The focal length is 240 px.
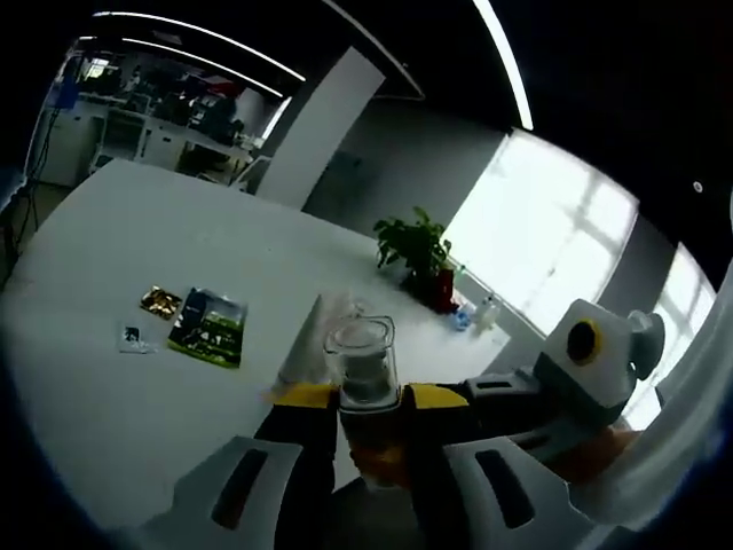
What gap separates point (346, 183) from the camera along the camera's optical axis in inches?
134.35

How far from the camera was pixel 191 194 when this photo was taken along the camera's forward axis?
0.670 m

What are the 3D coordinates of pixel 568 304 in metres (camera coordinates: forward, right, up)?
(1.746, 1.888, -0.279)

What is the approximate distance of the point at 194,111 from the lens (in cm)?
254.8

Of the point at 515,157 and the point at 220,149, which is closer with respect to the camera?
the point at 220,149

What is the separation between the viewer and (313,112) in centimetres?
234.4

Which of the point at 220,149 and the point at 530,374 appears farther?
the point at 220,149

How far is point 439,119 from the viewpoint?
2665mm

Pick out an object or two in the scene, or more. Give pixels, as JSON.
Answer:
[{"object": "white table", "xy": [138, 229]}]

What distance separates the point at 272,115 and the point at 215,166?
2.519 metres

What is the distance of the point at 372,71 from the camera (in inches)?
92.19

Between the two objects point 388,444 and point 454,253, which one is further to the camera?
point 454,253

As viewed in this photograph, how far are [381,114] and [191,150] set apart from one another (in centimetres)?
290.9

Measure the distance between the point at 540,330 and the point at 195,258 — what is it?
100.60 inches

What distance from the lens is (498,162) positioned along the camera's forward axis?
227.2cm

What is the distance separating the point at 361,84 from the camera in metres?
2.409

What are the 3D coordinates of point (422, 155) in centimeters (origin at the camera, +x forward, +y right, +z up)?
(278.1, 64.2, 152.5)

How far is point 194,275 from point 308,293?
0.959 ft
